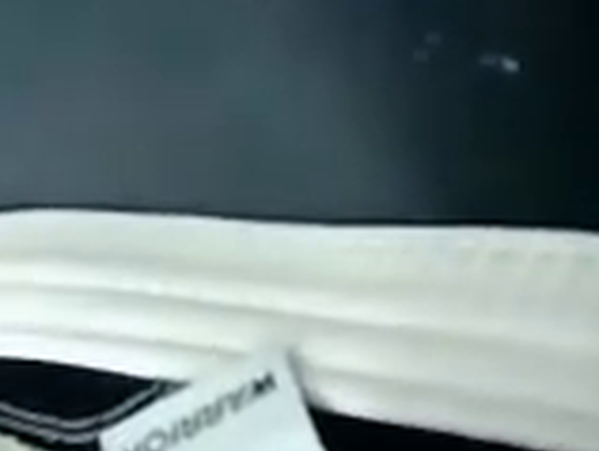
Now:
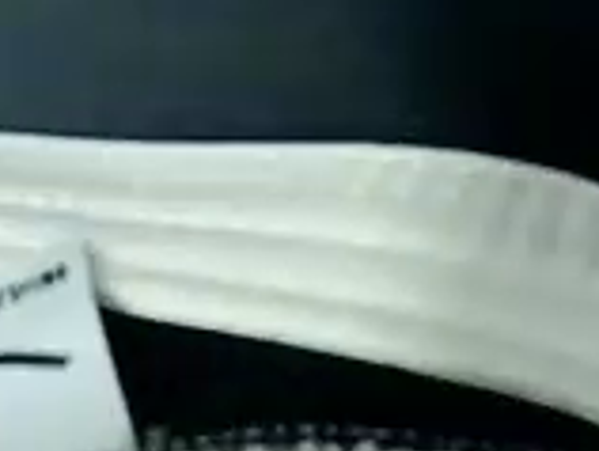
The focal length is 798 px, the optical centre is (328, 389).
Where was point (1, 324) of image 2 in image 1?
[227, 434]
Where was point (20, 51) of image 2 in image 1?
[188, 152]
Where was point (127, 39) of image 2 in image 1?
[290, 145]
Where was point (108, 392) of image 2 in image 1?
out of view
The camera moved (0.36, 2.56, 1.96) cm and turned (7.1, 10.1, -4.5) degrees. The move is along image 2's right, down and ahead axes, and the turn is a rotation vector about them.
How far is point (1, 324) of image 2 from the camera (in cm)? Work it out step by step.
In image 1: (227, 434)
Lens distortion: too large to triangulate
Depth by eye ≈ 9.5 cm
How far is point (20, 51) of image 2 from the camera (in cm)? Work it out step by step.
In image 1: (188, 152)
Lens distortion: too large to triangulate
Depth by eye ≈ 11.0 cm
